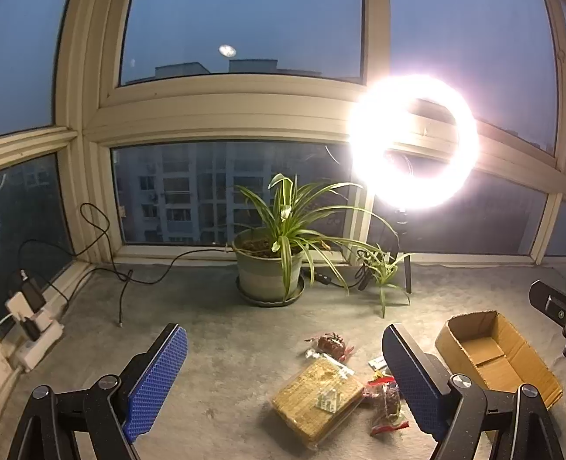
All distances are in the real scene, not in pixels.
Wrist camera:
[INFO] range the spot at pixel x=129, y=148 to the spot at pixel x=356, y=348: 71 cm.
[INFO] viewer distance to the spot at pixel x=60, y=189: 53 cm.
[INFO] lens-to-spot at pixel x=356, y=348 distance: 43 cm.
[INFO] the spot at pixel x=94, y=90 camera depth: 48 cm.
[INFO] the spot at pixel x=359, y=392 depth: 30 cm.
